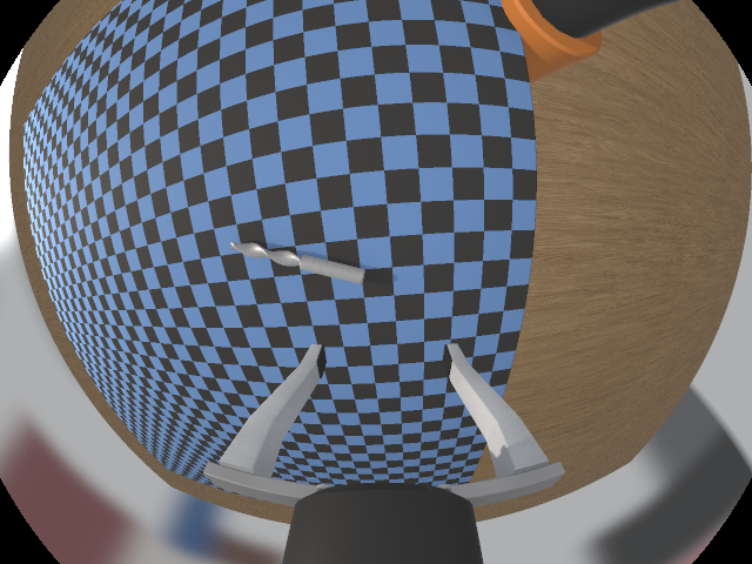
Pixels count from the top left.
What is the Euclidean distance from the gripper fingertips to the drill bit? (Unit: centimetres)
8.5 centimetres away.
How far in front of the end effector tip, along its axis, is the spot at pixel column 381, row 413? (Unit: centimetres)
6.7 centimetres more.
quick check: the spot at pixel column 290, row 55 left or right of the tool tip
Left, I think.
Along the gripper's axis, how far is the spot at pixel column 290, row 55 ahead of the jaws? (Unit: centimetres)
5.6 centimetres from the fingertips.
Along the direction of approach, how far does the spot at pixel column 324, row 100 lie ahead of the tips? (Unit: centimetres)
Close to 5.7 centimetres.
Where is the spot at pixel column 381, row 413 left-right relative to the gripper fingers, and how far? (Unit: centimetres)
Roughly 0.1 centimetres to the left.
